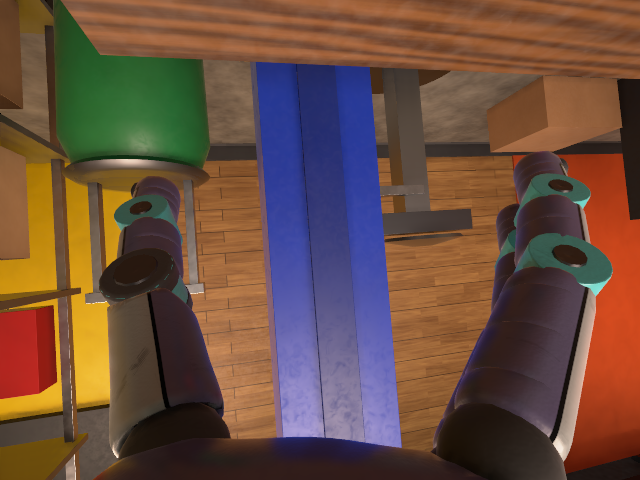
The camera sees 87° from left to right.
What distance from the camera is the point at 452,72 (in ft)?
8.27

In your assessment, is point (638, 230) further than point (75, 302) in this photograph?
Yes

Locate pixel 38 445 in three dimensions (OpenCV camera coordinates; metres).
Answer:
(-1.287, 0.939, 1.534)

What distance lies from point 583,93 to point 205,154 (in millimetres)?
3071

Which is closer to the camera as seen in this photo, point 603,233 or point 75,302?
point 75,302

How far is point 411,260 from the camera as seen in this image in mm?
4108

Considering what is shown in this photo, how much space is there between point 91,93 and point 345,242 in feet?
3.28

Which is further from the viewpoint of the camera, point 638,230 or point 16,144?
point 638,230

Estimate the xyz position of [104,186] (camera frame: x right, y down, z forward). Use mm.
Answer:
(-917, -228, 1428)

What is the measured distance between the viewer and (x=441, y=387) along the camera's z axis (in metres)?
4.10

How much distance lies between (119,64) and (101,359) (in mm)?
3177

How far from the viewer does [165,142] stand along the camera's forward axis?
4.054 ft

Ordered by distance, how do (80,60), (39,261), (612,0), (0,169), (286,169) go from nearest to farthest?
(612,0), (286,169), (80,60), (0,169), (39,261)

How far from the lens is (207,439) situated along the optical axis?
0.05 m

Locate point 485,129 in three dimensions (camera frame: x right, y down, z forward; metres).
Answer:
(1.915, -1.279, 3.883)

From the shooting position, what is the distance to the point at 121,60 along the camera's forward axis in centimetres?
116.0

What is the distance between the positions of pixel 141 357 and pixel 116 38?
29.93 inches

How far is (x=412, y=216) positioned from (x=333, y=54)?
1318 mm

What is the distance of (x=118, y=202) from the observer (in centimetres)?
343.6

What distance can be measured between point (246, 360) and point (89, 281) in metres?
1.77

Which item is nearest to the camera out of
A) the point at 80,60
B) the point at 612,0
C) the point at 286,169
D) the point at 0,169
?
the point at 612,0

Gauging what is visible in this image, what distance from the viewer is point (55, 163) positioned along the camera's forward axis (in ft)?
5.22

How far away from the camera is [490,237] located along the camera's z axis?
14.304 ft
